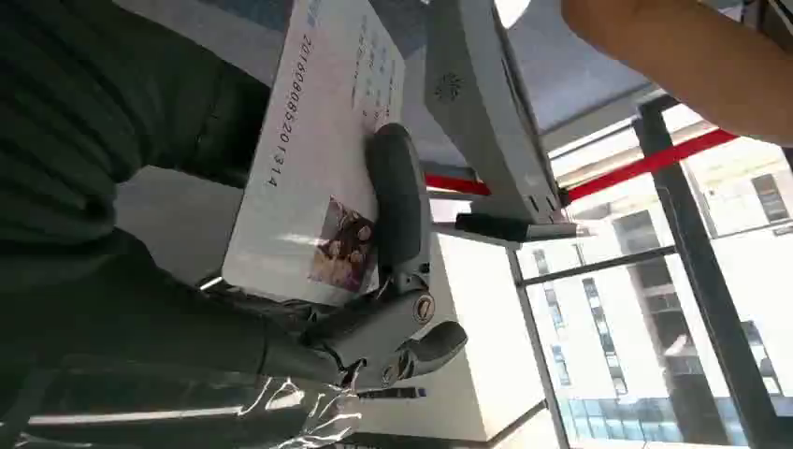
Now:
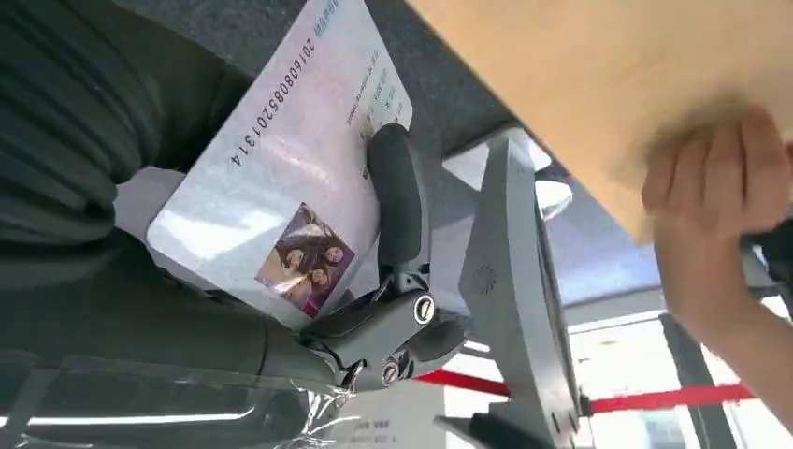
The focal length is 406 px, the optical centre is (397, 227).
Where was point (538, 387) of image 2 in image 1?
[514, 179]
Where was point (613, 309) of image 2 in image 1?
[588, 125]
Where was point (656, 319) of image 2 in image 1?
[629, 126]
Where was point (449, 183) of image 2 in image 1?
[403, 5]
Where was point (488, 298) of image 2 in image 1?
[455, 107]
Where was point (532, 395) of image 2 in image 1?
[510, 187]
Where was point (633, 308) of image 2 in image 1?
[607, 120]
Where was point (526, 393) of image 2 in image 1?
[505, 187]
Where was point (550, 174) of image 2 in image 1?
out of view
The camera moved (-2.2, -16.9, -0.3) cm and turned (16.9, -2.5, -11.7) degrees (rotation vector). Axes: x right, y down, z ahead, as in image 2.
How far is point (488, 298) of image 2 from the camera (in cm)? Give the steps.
Match in image 1: (455, 107)
Lens distortion: small
Corrected for the turn = (455, 107) rotated by (-16.9, 2.5, 11.7) degrees = (481, 244)
Disparity in y = 244 − 298 = -54 px
Pixels from centre = 244 − 227 = 17 px
Depth = (focal length × move down − pixels from centre × move ahead) / disparity = (406 × (-16.9) − 17 × (-0.3)) / (-54) = (-6861.4 − (-5.1)) / (-54) = -6856.3 / (-54) = 127.0 cm
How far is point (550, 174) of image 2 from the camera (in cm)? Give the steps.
Match in image 1: out of view, so can't triangulate
Estimated depth ≈ 171.1 cm
